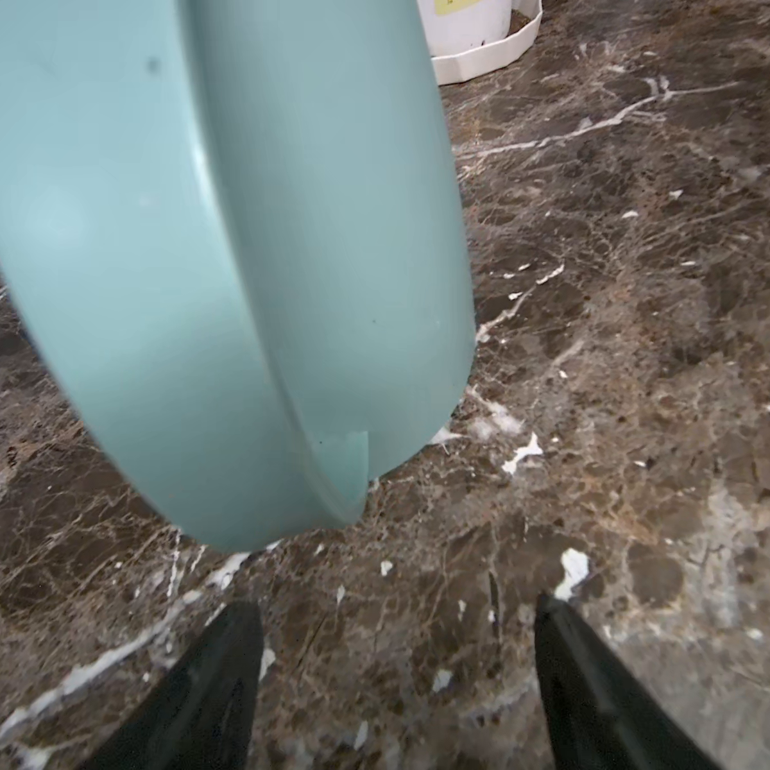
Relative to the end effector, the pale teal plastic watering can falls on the left.
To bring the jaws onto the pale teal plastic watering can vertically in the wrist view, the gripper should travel 8.7 cm up.
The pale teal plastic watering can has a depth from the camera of 4.4 cm.
